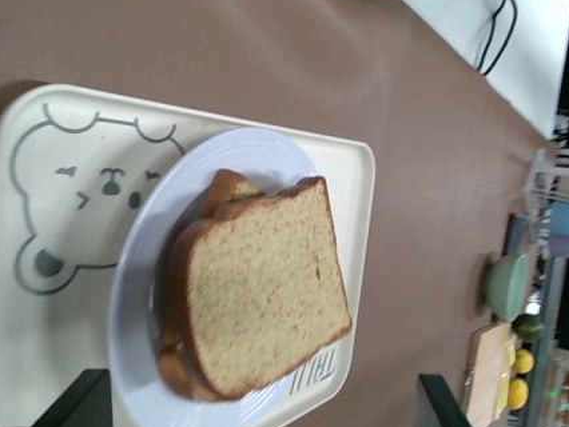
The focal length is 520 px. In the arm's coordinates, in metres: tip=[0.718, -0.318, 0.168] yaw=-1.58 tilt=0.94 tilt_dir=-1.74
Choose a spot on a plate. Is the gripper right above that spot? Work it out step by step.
Plate: pixel (179, 420)
Where the gripper would land: (14, 293)
Error right in the picture ≈ 0.078 m
Error up in the picture ≈ -0.108 m
Picture right, in the arm's axes = (cos(yaw), sin(yaw)) = (cos(-1.58), sin(-1.58)) = (-0.009, -1.000)
Picture up, in the arm's axes = (-sin(yaw), cos(yaw)) = (1.000, -0.009)
Move = error right × picture right + error up × picture up = 0.078 × (-0.009, -1.000) + (-0.108) × (1.000, -0.009) = (-0.109, -0.077) m
Goal = tip + move = (0.718, -0.318) + (-0.109, -0.077) = (0.609, -0.395) m
Length of the move = √((-0.109)² + (-0.077)²) = 0.133 m
Lined up (within 0.02 m)? 0.133 ≥ 0.02, so no
